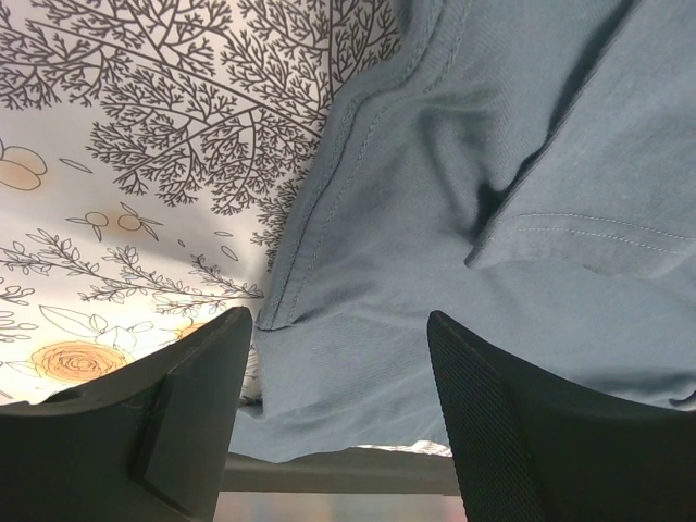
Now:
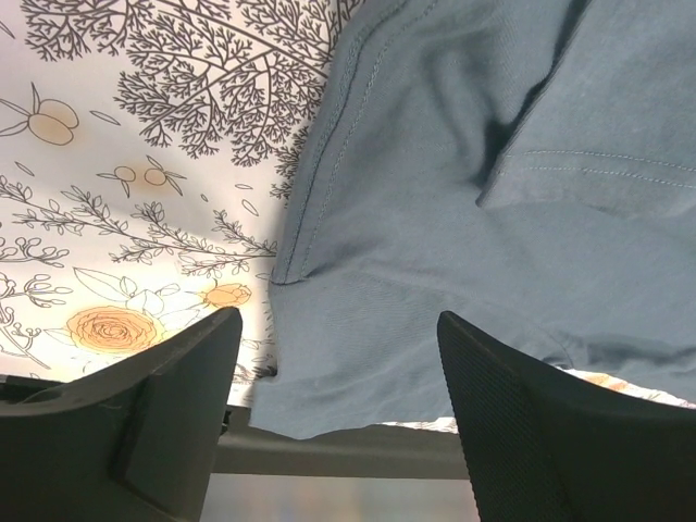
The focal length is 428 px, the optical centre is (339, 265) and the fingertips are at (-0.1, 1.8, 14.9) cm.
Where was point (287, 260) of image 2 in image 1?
[274, 307]
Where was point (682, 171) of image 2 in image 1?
[668, 238]
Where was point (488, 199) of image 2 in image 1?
[478, 260]
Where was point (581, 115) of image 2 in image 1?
[572, 182]
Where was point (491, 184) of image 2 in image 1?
[480, 246]
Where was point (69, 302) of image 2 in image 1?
[34, 337]
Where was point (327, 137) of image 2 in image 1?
[320, 192]
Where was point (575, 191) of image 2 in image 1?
[562, 250]
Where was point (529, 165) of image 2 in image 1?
[518, 228]
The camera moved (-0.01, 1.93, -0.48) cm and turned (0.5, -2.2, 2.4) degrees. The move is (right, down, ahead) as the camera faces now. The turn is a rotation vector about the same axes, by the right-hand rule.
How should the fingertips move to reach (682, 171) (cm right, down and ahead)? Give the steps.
Match in image 1: (668, 238)
Lens distortion: small
With the camera's turn undone = (668, 238) rotated by (-0.5, 2.2, -2.4) degrees = (693, 226)
Shift in y = 226 - 171 = 55 px
Pixels from centre = 226 - 265 = -39 px
Depth = (focal length * move down - pixels from centre * move ahead) / shift = (428 * 1.93 - (-39) * (-0.48)) / 55 = (826.04 - 18.72) / 55 = 807.32 / 55 = 14.7 cm
Right of the camera ~ 12.0 cm
Down from the camera ~ -3.3 cm
From the fingertips = (right, down, depth) - fingertips = (12.0, -3.3, 14.7) - (-0.1, 1.8, 14.9) = (12.1, -5.1, -0.2) cm
Would closing now pinch that exact spot? no
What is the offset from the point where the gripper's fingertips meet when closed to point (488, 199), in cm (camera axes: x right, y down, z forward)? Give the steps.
Match in image 1: (478, 260)
Lens distortion: small
With the camera's turn undone = (478, 260) rotated by (-0.5, 2.2, -2.4) degrees = (496, 257)
Shift in y = 257 - 199 = 58 px
Pixels from centre = 257 - 265 = -8 px
Depth = (focal length * move down - pixels from centre * move ahead) / shift = (428 * 1.93 - (-8) * (-0.48)) / 58 = (826.04 - 3.84) / 58 = 822.2 / 58 = 14.2 cm
Right of the camera = (x - centre x) * depth / focal length = (488 - 339) * 14.2 / 428 = 4.9 cm
Down from the camera = (y - centre y) * depth / focal length = (199 - 265) * 14.2 / 428 = -2.2 cm
From the fingertips = (right, down, depth) - fingertips = (4.9, -2.2, 14.2) - (-0.1, 1.8, 14.9) = (5.0, -4.0, -0.7) cm
Would closing now pinch that exact spot? no
